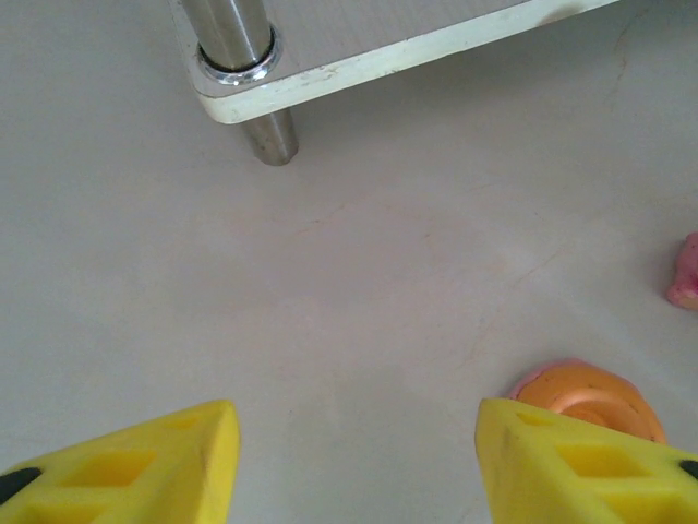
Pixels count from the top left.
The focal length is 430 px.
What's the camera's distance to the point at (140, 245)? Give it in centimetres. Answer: 20.3
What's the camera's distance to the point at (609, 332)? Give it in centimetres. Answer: 18.2
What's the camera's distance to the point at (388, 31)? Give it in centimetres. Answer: 15.4
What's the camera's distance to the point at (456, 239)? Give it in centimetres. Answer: 19.7
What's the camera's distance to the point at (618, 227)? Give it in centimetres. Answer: 19.6
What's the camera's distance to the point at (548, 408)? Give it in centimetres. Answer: 15.6
